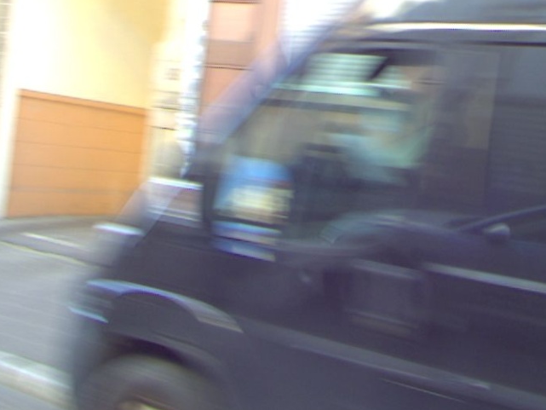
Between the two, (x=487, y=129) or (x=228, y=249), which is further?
(x=228, y=249)

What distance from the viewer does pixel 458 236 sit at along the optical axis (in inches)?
99.7

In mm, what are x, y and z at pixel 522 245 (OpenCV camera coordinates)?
(737, 113, 2445)

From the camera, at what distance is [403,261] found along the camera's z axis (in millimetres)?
2654

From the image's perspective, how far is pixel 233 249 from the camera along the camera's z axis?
3119 millimetres

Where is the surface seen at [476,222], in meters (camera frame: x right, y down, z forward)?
(0.62, 0.05, 2.53)

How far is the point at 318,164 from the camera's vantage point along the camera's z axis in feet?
10.5

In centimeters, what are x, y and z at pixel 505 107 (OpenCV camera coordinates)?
(70, -28, 247)

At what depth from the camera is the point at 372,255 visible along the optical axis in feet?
8.98

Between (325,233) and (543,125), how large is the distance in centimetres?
84

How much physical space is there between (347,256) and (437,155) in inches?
18.0

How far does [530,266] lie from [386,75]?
1.48m

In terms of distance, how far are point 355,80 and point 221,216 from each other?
1030mm

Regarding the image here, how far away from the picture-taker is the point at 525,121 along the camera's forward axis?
244cm

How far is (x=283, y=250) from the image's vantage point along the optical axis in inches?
116

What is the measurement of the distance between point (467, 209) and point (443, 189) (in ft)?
0.30

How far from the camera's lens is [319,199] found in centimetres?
326

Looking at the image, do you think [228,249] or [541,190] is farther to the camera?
[228,249]

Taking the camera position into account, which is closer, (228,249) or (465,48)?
(465,48)

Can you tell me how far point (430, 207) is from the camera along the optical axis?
2585mm

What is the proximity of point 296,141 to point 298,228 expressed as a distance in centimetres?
34
